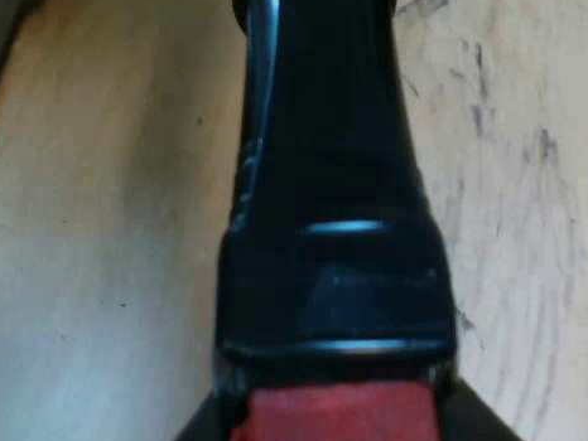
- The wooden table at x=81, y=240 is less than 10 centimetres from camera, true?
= no
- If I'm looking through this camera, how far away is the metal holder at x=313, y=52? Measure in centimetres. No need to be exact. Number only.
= 10
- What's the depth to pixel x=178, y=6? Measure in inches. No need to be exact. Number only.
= 12
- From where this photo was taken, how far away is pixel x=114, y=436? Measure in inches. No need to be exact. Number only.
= 9
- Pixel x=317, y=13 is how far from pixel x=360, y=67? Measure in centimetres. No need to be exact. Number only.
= 1
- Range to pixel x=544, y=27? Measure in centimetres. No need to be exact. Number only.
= 32
